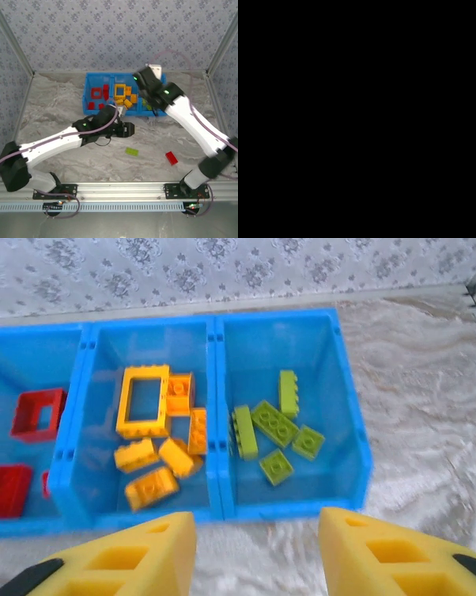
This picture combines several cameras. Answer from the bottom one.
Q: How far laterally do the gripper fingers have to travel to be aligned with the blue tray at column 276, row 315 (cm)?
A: Roughly 2.9 cm right for the blue tray at column 276, row 315.
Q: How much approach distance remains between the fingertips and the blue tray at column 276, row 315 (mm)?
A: 328 mm along the approach axis.
